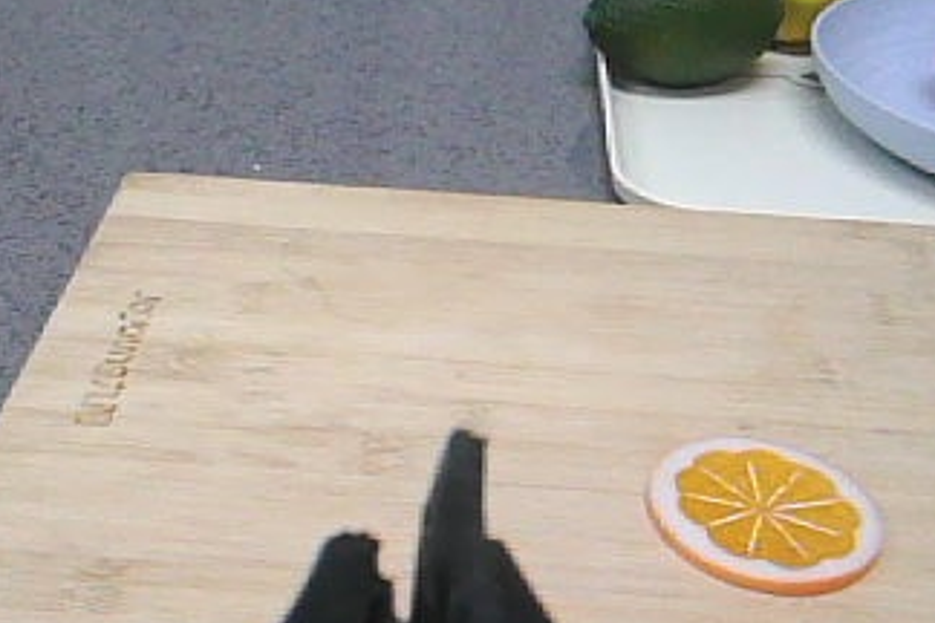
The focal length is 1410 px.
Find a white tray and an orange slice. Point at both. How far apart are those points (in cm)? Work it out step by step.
White tray: at (763, 142), depth ≈ 59.6 cm
Orange slice: at (757, 511), depth ≈ 35.8 cm
Offset in the image plane ≈ 13.5 cm
Depth offset = 59.6 − 35.8 = 23.8 cm
Total distance = √(offset in the image plane² + depth offset²) = √(13.5² + 23.8²) = 27.4 cm
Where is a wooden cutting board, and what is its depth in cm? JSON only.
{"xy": [264, 353], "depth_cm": 41.4}
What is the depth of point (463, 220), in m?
0.491
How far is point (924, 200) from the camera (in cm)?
55.6
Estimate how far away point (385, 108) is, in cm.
61.2
